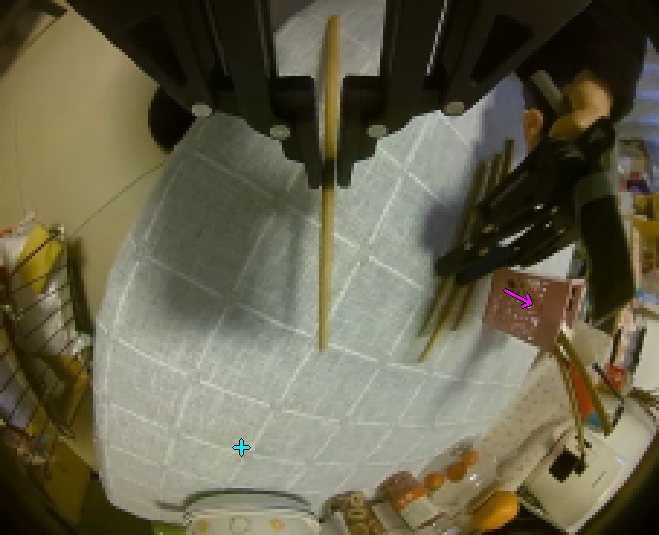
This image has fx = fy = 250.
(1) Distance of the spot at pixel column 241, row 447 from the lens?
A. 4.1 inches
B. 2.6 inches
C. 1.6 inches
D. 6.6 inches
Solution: D.
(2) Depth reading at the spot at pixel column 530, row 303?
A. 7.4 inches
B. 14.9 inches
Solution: A.
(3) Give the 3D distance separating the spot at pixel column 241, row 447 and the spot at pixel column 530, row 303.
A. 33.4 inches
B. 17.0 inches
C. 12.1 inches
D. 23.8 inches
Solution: C.
